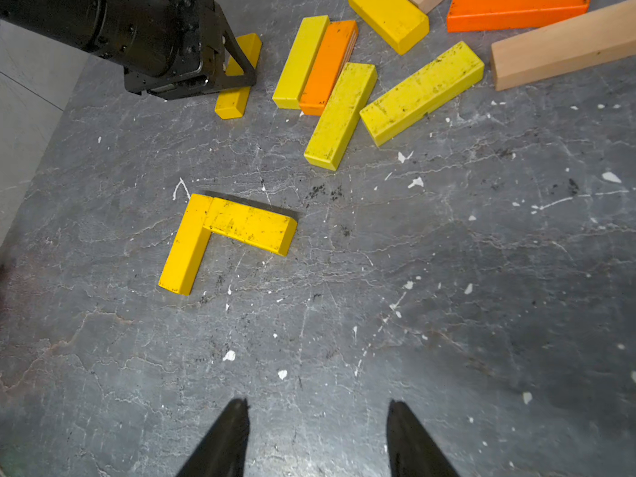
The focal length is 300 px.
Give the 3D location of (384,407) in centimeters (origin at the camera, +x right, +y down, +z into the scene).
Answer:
(4.3, 10.2, 19.5)

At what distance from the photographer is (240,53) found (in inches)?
11.35

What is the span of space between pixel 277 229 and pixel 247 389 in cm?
11.9

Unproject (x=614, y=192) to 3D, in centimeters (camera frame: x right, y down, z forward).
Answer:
(17.5, -2.5, 17.8)

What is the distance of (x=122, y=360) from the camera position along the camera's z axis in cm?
30.0

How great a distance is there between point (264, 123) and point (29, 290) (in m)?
0.380

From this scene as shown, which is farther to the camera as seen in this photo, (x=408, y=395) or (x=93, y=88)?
(x=93, y=88)

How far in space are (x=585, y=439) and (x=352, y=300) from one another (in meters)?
0.142

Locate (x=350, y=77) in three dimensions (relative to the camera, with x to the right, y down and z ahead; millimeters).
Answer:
(29, -131, 266)

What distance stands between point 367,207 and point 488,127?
10.2 cm

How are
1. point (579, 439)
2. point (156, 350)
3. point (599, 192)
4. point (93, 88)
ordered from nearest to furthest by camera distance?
point (579, 439) < point (599, 192) < point (156, 350) < point (93, 88)

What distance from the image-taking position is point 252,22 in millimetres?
369

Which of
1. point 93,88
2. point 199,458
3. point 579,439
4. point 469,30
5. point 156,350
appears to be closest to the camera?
point 199,458

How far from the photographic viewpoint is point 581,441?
0.155 m

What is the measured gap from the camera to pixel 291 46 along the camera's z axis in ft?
1.083

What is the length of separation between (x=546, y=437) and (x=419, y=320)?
0.275 ft

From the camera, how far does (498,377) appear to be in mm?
176

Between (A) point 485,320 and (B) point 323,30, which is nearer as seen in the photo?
(A) point 485,320

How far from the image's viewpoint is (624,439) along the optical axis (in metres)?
0.149

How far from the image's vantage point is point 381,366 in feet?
0.665

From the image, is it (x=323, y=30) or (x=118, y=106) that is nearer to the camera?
(x=323, y=30)

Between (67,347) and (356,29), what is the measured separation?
435 mm

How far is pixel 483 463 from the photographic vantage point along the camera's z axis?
16.8 cm
